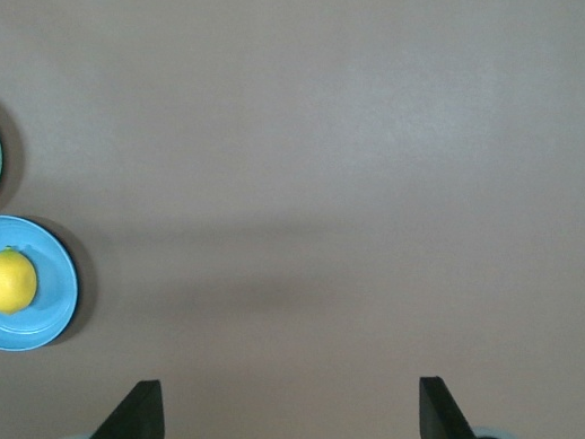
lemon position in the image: (7,281)
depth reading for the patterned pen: Patterned pen not visible
